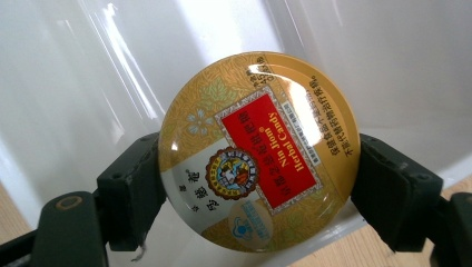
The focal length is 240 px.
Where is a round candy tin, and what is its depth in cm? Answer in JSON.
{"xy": [259, 147], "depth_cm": 7.9}
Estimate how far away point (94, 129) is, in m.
0.192
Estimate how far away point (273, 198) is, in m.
0.083
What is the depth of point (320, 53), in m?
0.206
